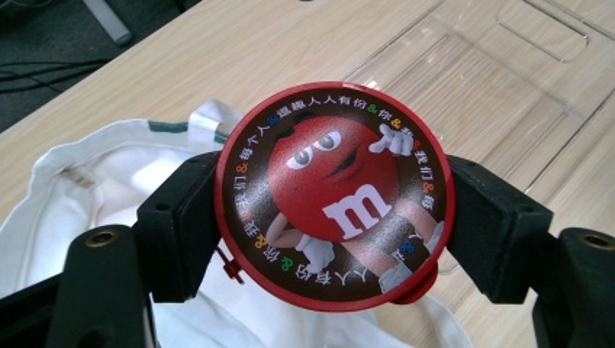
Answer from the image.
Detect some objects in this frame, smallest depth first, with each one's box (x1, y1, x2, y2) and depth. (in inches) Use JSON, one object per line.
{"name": "white fabric bag", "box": [0, 100, 471, 347], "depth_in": 11.5}
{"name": "clear plastic tray", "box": [347, 0, 615, 190], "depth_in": 13.4}

